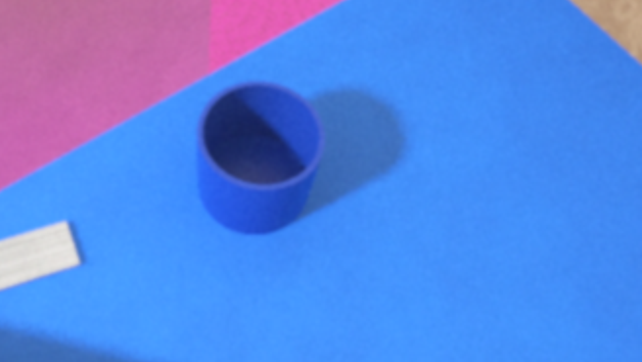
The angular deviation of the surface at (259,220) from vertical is 1°.
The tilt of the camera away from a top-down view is 31°.
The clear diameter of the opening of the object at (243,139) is 0.059 m.
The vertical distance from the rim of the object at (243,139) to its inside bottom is 0.046 m.
